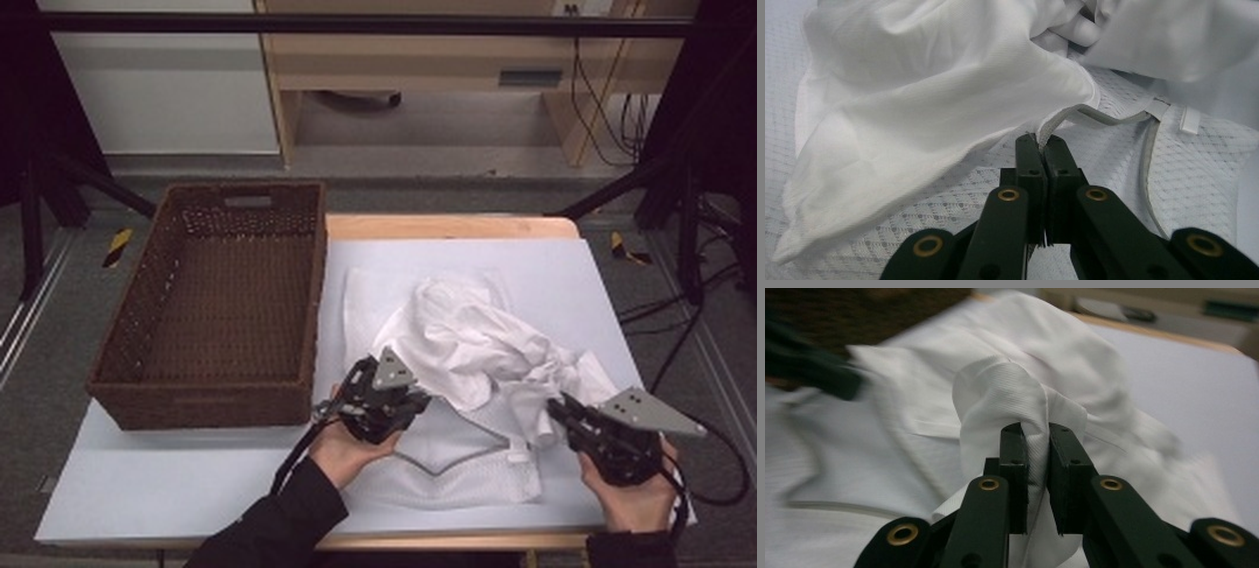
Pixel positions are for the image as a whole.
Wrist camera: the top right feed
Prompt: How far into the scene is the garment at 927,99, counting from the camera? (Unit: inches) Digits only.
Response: 6

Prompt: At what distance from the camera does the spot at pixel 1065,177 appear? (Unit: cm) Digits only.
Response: 8

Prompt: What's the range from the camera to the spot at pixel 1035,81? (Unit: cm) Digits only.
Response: 14

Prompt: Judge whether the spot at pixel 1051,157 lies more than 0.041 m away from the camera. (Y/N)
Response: Y

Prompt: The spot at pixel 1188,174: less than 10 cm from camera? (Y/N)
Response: N

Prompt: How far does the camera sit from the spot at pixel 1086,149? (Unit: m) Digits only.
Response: 0.18

